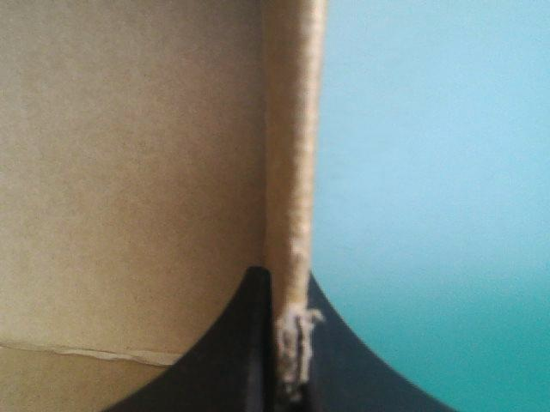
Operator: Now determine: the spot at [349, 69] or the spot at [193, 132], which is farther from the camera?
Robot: spot at [349, 69]
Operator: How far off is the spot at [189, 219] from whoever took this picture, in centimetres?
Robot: 17.3
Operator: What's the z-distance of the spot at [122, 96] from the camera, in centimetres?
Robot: 16.2
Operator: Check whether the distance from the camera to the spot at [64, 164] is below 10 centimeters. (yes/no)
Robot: No
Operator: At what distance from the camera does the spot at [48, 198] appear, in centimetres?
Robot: 17.1
